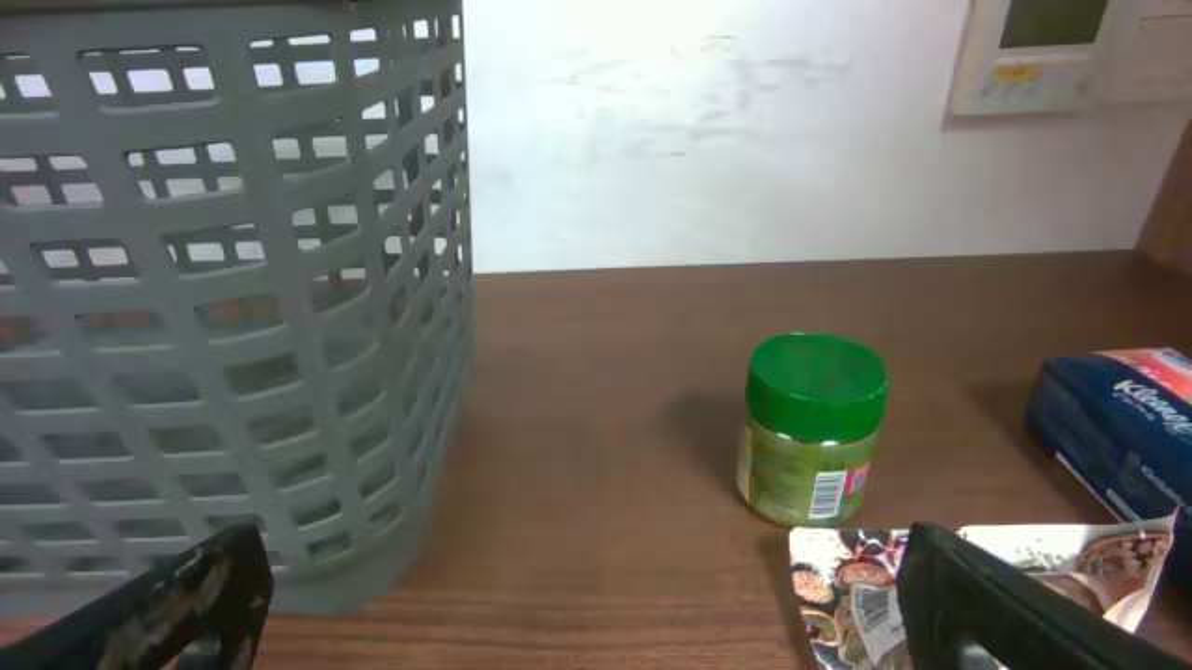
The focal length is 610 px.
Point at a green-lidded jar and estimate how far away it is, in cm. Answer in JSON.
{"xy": [816, 384], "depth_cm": 28.1}
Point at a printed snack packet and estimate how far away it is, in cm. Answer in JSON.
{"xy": [1094, 561], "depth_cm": 22.6}
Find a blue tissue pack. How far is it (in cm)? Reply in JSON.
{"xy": [1110, 397], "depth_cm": 31.2}
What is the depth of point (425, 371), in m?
0.283
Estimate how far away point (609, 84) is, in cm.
53.5
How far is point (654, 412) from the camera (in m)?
0.404
